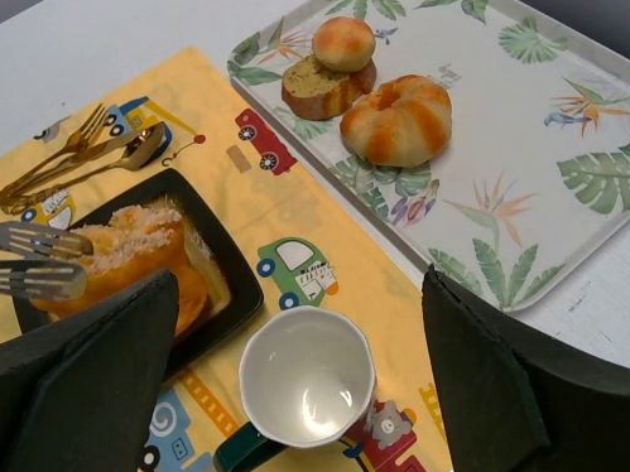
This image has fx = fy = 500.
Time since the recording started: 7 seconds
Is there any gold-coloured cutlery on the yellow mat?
Yes, there is

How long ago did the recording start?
7 seconds ago

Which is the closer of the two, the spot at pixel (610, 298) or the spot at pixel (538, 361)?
the spot at pixel (538, 361)

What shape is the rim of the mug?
Round

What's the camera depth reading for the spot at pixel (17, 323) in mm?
476 mm

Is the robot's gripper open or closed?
Open

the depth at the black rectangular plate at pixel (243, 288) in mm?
429 mm

